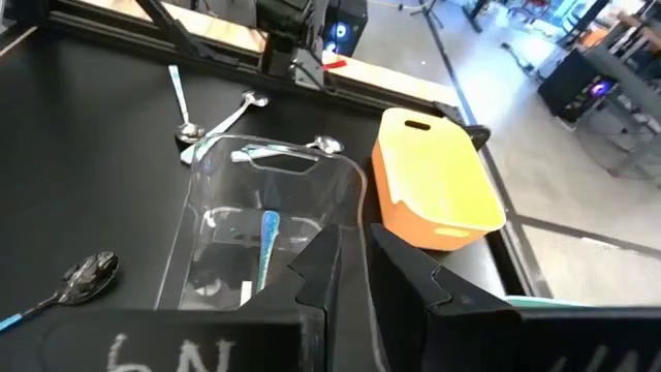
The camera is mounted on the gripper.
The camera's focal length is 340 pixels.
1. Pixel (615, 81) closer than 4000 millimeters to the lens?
Yes
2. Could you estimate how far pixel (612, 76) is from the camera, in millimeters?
Around 2740 millimeters
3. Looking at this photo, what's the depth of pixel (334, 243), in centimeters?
Around 8.9 centimeters
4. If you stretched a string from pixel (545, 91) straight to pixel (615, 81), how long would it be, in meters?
Around 0.533 meters
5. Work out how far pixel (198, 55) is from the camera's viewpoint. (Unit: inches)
Around 20.9 inches
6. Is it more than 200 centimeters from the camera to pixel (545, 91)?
Yes
